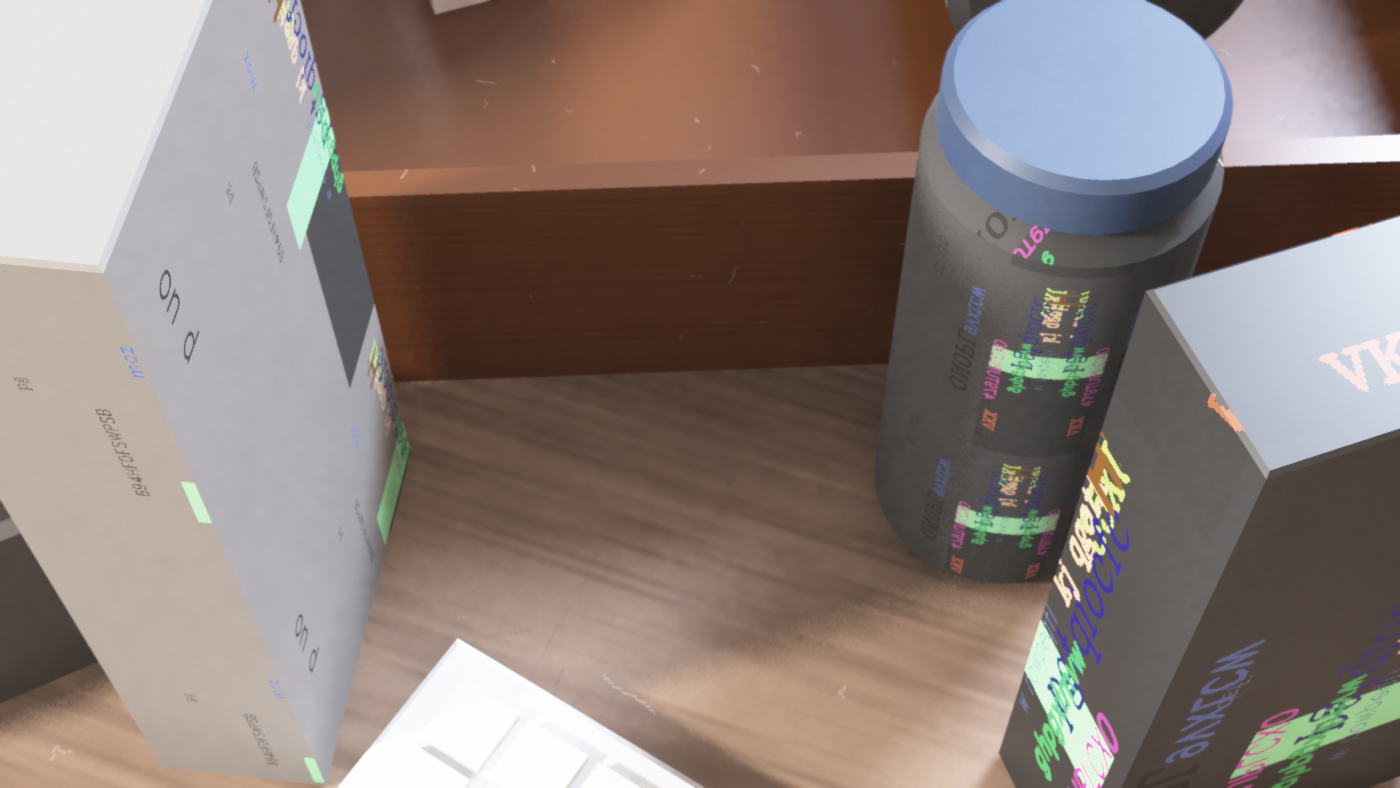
**Question:** Which sits further from the lens, the surface at 778,226 or the jar at pixel 1038,266? Tell me briefly.
**Answer:** The surface at 778,226 is more distant.

**Question:** quick q: the surface at 829,297 under 30 in from the cam?
**Answer:** Yes.

**Question:** Tell me how far into the scene the surface at 43,1 sits, measured from the camera. Tell me briefly.
**Answer:** Estimated at 11.7 in.

**Question:** Calculate the distance from the surface at 183,601 to the jar at pixel 1038,266. Tell me briefly.
**Answer:** About 7.0 in apart.

**Question:** Which is further off, the surface at 476,91 or the surface at 293,190? Tell me briefly.
**Answer:** It would be the surface at 476,91.

